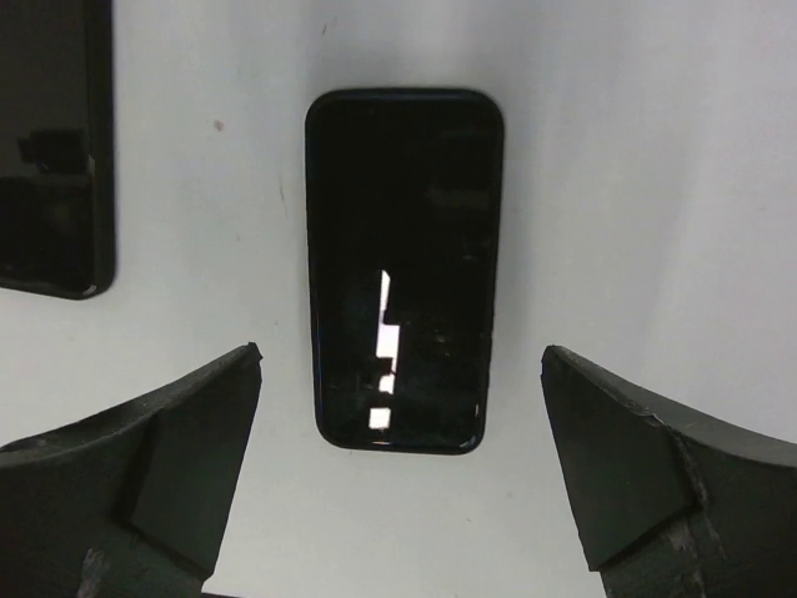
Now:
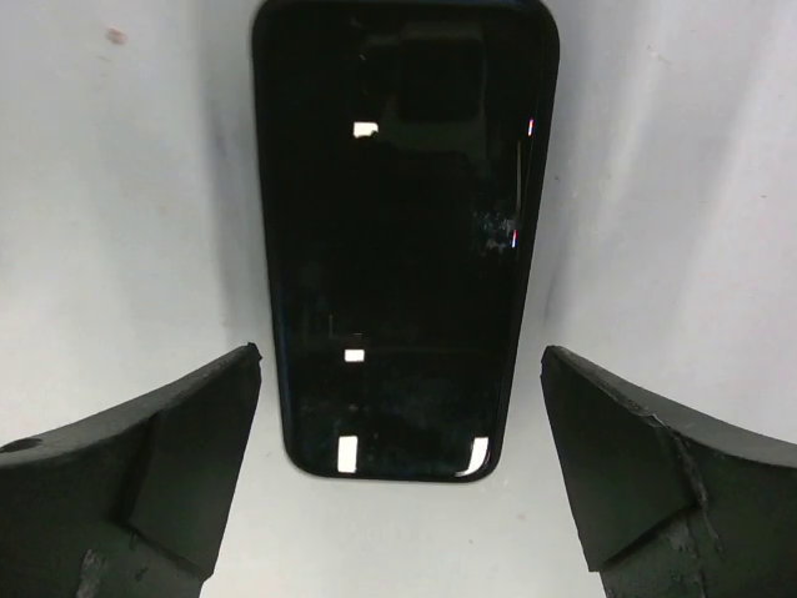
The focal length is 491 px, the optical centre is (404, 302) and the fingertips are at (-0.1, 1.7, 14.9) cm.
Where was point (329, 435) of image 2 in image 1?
[350, 410]
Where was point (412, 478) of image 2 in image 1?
[416, 449]
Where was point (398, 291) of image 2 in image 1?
[402, 294]
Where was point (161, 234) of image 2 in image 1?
[236, 256]
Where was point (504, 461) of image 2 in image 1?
[489, 435]
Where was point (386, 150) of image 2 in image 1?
[399, 195]
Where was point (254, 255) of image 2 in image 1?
[300, 271]
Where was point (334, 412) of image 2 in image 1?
[354, 390]
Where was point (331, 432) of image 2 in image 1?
[352, 407]
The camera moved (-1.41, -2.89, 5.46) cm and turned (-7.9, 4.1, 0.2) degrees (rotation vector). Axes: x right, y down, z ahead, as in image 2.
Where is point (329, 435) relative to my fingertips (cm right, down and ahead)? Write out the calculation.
In image 1: (350, 410)
Lens distortion: small
With the camera's turn undone = (350, 410) rotated by (7.9, -4.1, -0.2) degrees = (316, 342)
Shift in y = 342 - 435 = -93 px
Pixels from centre = 342 - 302 = 40 px
Depth = (focal length × move down - pixels from centre × move ahead) / shift = (491 × (-2.89) - 40 × 5.46) / (-93) = (-1418.99 - 218.4) / (-93) = -1637.39 / (-93) = 17.6 cm
Right of the camera = (x - centre x) × depth / focal length = (329 - 404) × 17.6 / 491 = -2.7 cm
Down from the camera = (y - centre y) × depth / focal length = (435 - 302) × 17.6 / 491 = 4.8 cm
Offset = (right, down, depth) - fingertips = (-2.7, 4.8, 17.6) - (-0.1, 1.7, 14.9) = (-2.6, 3.1, 2.7) cm
Between the fingers? no
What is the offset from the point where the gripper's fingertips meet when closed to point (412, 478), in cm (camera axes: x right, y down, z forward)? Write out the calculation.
In image 1: (416, 449)
Lens distortion: small
With the camera's turn undone = (416, 449) rotated by (7.9, -4.1, -0.2) degrees = (381, 378)
Shift in y = 378 - 478 = -100 px
Pixels from centre = 378 - 302 = 76 px
Depth = (focal length × move down - pixels from centre × move ahead) / shift = (491 × (-2.89) - 76 × 5.46) / (-100) = (-1418.99 - 414.96) / (-100) = -1833.95 / (-100) = 18.3 cm
Right of the camera = (x - centre x) × depth / focal length = (412 - 404) × 18.3 / 491 = 0.3 cm
Down from the camera = (y - centre y) × depth / focal length = (478 - 302) × 18.3 / 491 = 6.6 cm
Offset = (right, down, depth) - fingertips = (0.3, 6.6, 18.3) - (-0.1, 1.7, 14.9) = (0.4, 4.9, 3.4) cm
Between the fingers? no
